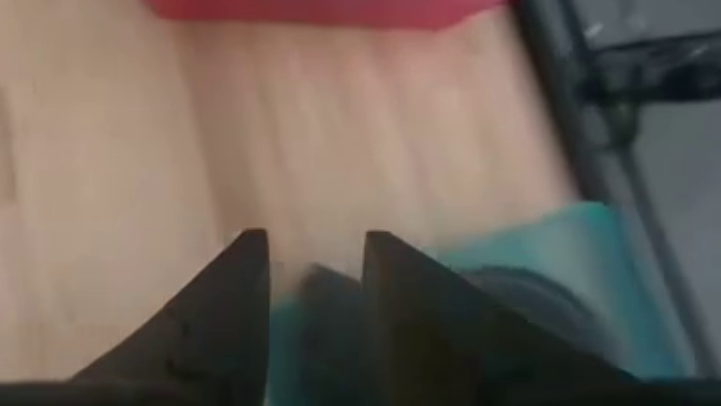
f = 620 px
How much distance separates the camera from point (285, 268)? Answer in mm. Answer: 387
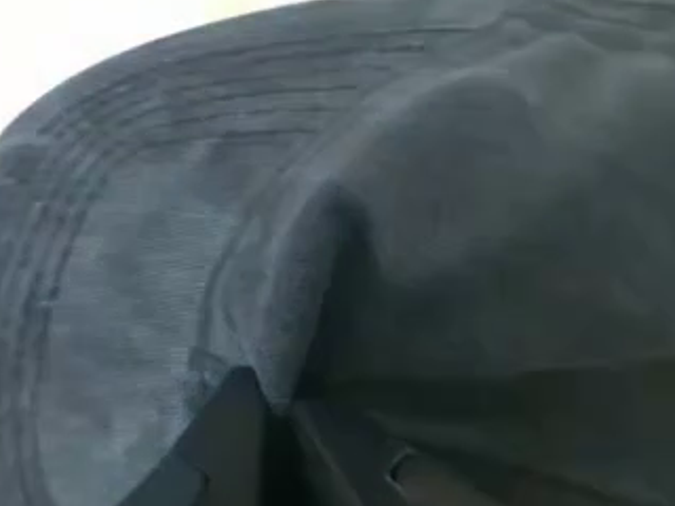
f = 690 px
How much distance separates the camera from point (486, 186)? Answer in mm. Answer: 123
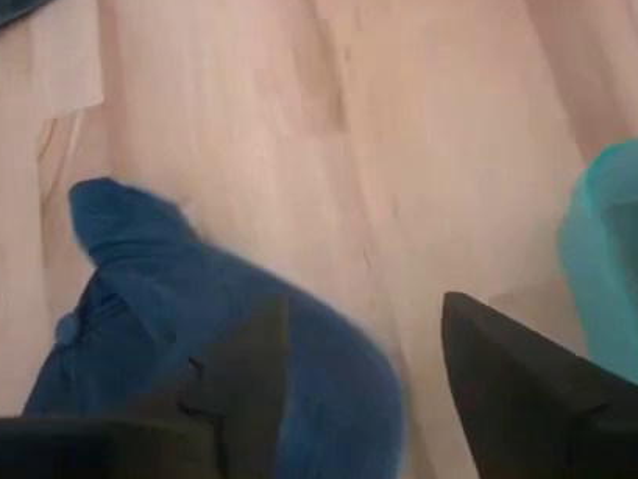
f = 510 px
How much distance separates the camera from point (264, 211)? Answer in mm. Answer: 275
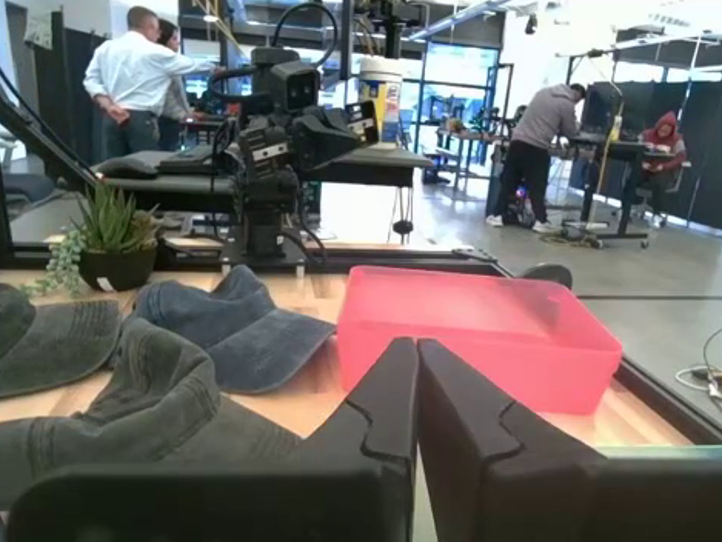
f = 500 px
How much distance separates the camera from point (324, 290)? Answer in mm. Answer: 698
